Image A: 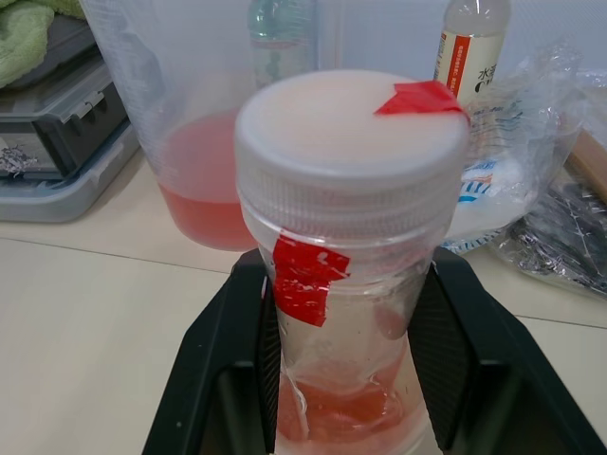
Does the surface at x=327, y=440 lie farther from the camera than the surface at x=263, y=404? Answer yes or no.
Yes.

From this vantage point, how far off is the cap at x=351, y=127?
Approximately 62 mm.

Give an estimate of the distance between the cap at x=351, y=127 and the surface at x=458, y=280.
Approximately 35 mm.

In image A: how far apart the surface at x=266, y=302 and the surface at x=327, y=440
Approximately 59 mm.

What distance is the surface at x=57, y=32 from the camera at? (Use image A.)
Approximately 345 mm.

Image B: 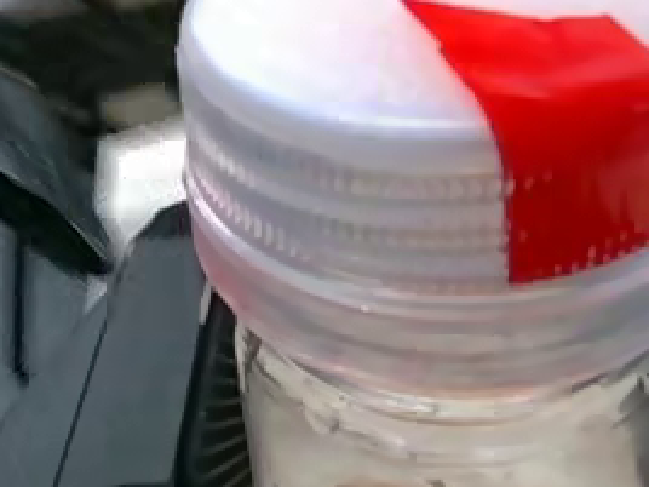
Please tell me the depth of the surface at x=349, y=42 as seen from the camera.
Approximately 58 mm.

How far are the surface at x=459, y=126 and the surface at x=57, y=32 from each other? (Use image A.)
Approximately 415 mm.

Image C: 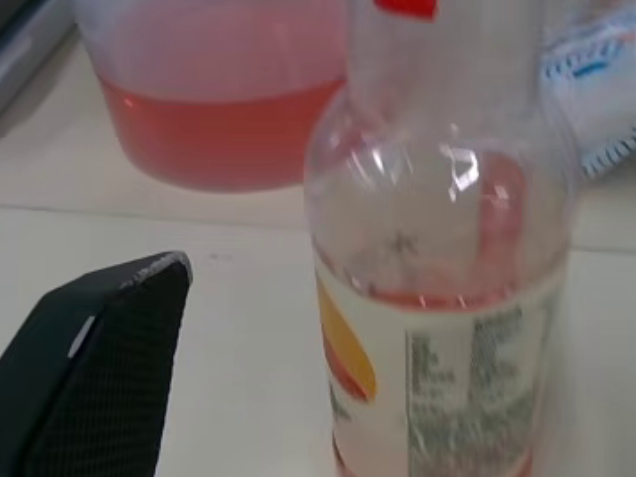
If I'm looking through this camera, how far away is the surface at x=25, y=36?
Approximately 437 mm.

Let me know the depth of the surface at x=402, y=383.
Approximately 161 mm.

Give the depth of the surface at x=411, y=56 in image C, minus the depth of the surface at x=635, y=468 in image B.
44 mm.

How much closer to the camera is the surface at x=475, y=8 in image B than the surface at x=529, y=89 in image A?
251 mm.

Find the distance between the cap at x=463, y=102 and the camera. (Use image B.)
Approximately 54 mm.

